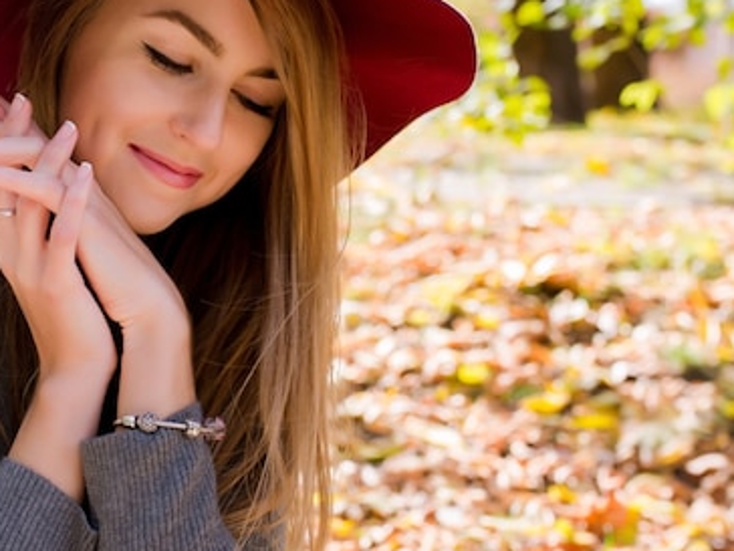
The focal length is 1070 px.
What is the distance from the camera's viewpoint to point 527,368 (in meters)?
3.74

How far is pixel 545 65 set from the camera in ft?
28.0

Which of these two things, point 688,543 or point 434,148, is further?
point 434,148

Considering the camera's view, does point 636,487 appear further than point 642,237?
No

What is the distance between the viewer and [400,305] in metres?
4.19

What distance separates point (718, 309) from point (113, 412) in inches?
116

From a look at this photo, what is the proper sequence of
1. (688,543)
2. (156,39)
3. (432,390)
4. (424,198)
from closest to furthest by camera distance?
(156,39) < (688,543) < (432,390) < (424,198)

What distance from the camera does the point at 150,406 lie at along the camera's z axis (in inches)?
61.9

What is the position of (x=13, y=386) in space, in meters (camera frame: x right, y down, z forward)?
(-0.57, 0.18, 1.69)

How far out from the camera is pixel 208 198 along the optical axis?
1805 millimetres

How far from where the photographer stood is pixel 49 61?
1730 mm

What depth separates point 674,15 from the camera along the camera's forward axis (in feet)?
11.3

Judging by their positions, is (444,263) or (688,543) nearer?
(688,543)

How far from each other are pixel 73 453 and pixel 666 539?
1.87m

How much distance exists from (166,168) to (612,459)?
204 centimetres

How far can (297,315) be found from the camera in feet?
6.23

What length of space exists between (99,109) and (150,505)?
62 cm

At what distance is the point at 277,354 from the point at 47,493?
510mm

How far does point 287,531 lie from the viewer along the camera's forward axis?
6.12 ft

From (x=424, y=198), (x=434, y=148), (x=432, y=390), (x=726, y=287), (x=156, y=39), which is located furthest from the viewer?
(x=434, y=148)

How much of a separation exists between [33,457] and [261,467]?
49 centimetres

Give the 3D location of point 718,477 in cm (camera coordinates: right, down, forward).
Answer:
(100, 57, 322)

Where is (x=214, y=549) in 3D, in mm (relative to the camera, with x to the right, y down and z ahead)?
(-224, 402, 1581)
